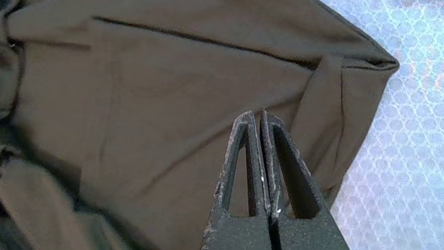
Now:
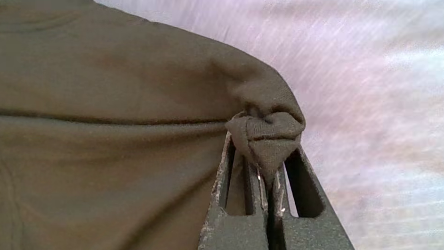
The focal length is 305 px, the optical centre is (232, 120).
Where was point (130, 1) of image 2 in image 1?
out of view
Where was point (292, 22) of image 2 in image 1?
out of view
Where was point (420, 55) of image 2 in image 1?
out of view
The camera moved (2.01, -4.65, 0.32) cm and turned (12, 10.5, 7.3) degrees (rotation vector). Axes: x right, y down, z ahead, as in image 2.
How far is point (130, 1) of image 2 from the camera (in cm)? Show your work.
In image 1: out of view, so can't triangulate
Depth ≈ 18.3 cm
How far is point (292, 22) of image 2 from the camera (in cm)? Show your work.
In image 1: out of view, so can't triangulate
Depth ≈ 17.3 cm
